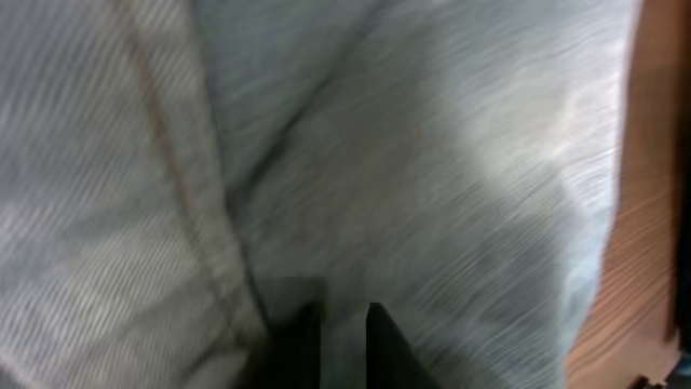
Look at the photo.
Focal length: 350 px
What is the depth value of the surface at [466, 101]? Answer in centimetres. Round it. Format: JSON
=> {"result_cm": 12}
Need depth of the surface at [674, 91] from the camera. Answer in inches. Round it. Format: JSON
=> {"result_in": 12}
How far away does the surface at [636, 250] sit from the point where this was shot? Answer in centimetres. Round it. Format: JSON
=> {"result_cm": 33}
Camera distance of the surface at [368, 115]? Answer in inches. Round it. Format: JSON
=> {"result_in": 4}
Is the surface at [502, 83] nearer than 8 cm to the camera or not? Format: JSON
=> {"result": false}
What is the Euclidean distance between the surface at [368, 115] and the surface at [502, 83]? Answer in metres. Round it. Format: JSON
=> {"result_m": 0.06}
